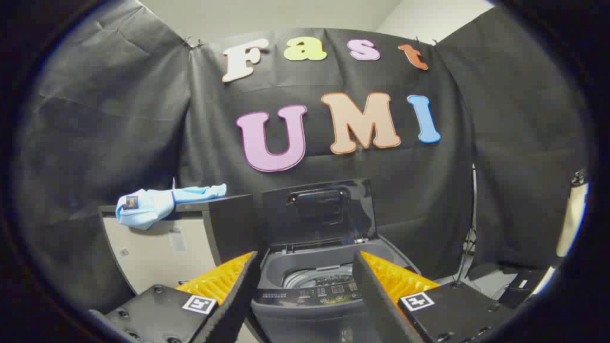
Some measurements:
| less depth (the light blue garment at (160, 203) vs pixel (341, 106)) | the light blue garment at (160, 203) |
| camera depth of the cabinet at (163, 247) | 0.263 m |
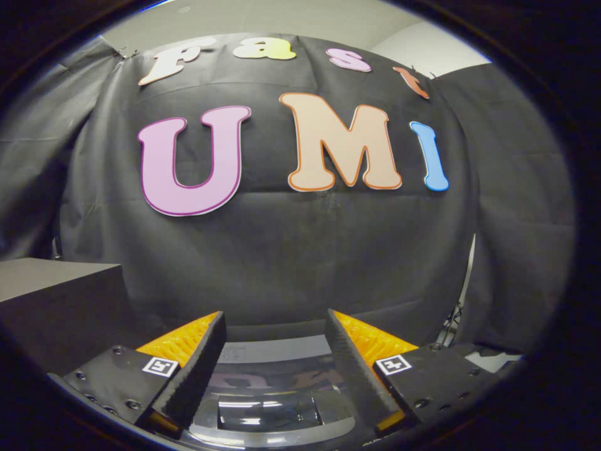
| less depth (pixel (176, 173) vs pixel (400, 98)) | pixel (176, 173) |
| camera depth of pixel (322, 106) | 0.479 m |
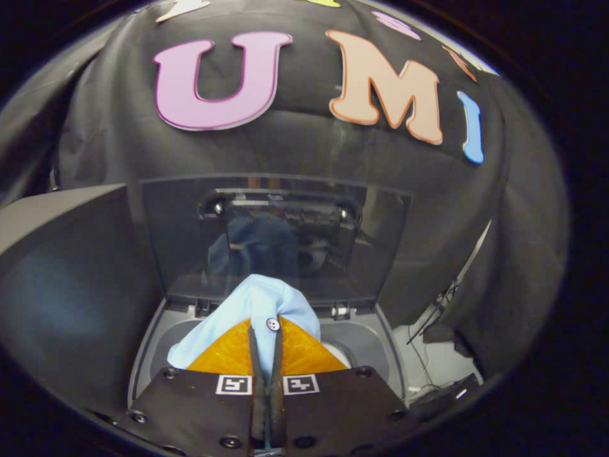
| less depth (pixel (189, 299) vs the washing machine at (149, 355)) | the washing machine at (149, 355) |
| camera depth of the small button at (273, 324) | 0.108 m |
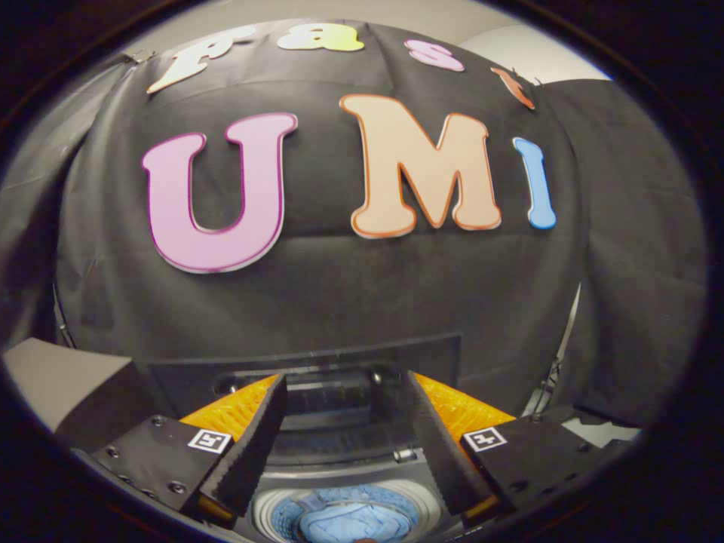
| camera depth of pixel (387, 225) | 0.403 m |
